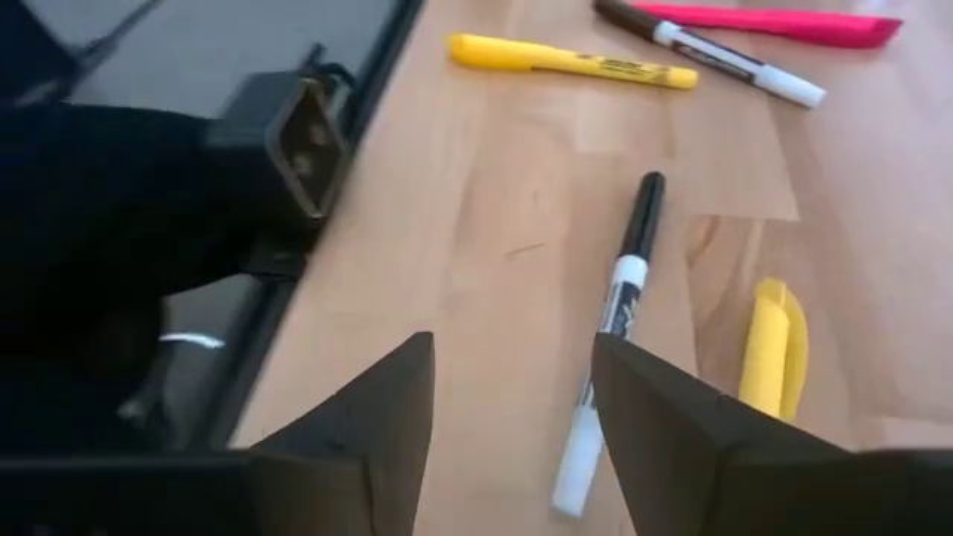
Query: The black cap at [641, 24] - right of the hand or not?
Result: yes
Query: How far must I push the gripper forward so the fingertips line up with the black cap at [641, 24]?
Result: 203 mm
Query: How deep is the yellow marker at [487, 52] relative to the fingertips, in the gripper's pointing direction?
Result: 187 mm
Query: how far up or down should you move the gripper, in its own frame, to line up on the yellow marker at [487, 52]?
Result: up by 74 mm
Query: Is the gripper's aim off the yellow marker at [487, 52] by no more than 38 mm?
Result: no
